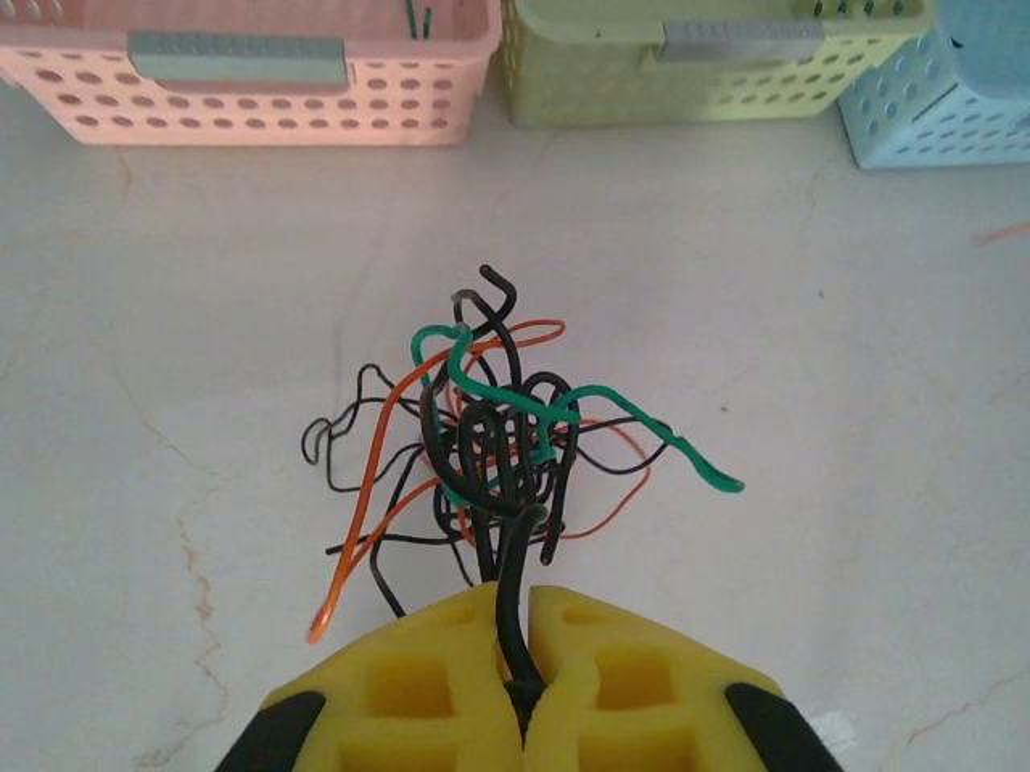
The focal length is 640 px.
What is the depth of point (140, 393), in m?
0.28
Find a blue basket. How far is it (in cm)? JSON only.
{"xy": [945, 103], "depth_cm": 31.3}
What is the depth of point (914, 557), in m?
0.33
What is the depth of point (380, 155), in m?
0.33
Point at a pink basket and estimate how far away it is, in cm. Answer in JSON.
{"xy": [391, 87], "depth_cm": 28.2}
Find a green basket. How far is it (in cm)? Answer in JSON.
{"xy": [588, 63], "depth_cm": 29.2}
